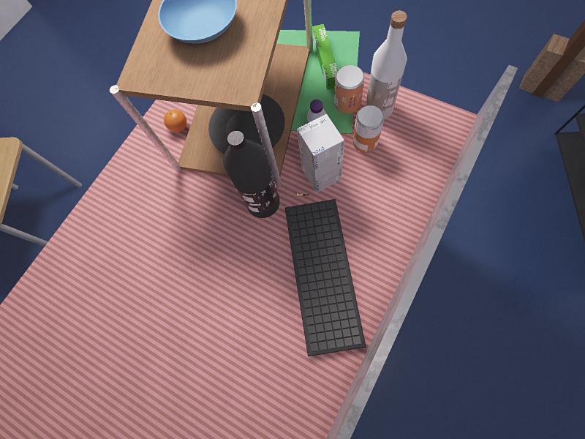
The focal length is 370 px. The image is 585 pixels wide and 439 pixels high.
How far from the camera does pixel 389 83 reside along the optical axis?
34.55 inches

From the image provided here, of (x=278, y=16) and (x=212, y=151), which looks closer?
(x=278, y=16)

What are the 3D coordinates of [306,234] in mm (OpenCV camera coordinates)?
(33, 37, 910)

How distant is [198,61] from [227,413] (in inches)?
28.74

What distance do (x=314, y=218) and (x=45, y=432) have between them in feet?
2.54

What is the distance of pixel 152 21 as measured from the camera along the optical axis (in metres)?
0.76

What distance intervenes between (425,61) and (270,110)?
1533 mm

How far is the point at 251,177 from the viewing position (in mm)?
735

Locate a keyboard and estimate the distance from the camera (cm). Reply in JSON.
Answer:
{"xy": [323, 279], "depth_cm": 87.4}

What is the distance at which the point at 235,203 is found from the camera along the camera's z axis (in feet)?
3.19

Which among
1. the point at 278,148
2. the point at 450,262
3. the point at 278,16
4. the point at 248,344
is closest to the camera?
the point at 278,16

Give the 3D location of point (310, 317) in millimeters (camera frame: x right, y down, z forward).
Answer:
(41, 223, 845)

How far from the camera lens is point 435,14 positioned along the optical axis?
2265 millimetres

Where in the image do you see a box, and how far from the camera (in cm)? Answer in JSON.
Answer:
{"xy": [321, 152], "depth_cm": 78.1}

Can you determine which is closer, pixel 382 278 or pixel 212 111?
pixel 382 278

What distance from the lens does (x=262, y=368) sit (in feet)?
2.74

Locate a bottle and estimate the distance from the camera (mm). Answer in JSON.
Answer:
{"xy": [251, 175], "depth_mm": 731}

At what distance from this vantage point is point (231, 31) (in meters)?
0.73

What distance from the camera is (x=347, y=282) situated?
0.86 metres

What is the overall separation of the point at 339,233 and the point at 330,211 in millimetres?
62
